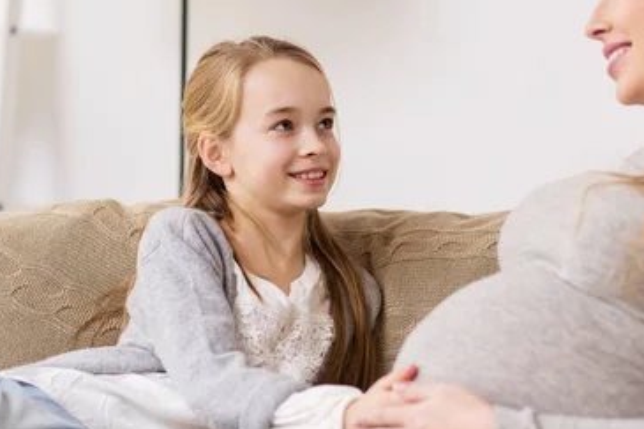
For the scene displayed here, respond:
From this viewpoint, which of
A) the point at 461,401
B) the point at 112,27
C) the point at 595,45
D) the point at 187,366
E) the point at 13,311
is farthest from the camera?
the point at 112,27

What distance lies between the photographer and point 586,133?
2.83m

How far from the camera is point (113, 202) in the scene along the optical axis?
7.35 ft

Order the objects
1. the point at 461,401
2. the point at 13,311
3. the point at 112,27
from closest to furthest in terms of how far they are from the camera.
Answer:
the point at 461,401 < the point at 13,311 < the point at 112,27

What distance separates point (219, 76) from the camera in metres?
2.03

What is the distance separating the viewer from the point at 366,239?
2.14 metres

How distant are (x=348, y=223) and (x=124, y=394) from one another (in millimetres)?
497

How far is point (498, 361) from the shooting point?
1426mm

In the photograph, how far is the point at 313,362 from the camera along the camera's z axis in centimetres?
192

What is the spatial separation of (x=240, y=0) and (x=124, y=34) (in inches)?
11.8

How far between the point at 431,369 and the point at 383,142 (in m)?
1.60

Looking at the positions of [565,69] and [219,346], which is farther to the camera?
[565,69]

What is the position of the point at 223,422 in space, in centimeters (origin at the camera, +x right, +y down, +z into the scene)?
(-11, 24, 170)

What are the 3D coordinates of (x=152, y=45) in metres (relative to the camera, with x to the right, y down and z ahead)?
(-0.38, -0.38, 3.27)

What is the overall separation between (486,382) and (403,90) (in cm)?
164

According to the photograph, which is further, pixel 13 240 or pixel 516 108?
pixel 516 108

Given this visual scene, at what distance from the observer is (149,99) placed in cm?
328

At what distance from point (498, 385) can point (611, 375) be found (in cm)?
11

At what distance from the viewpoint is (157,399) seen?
183 centimetres

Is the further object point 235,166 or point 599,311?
point 235,166

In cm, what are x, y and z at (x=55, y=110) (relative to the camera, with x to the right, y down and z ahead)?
(-61, -24, 339)

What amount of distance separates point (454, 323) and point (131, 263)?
76cm

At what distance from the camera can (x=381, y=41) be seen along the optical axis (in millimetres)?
3030
